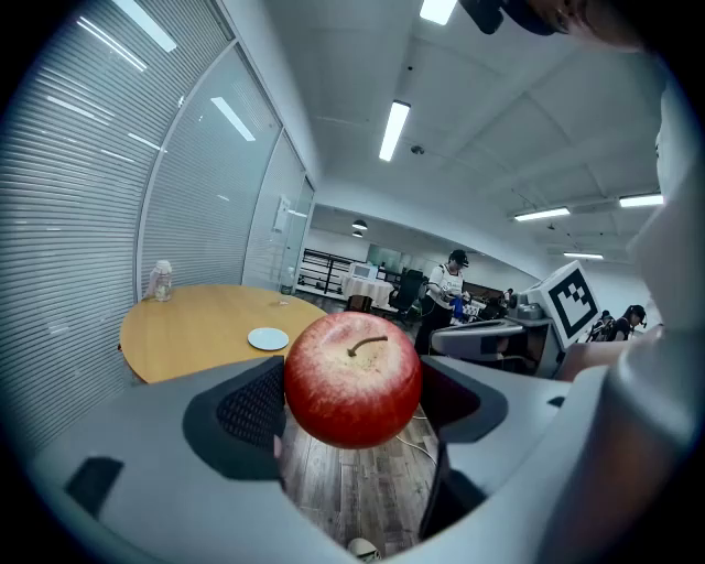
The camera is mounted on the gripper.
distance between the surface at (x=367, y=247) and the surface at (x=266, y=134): 4.07 metres
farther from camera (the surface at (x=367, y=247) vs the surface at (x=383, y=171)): the surface at (x=367, y=247)
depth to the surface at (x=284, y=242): 2.51 metres
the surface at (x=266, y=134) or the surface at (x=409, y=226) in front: the surface at (x=266, y=134)
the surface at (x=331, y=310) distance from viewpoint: 3.16 metres
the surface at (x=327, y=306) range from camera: 3.27 metres
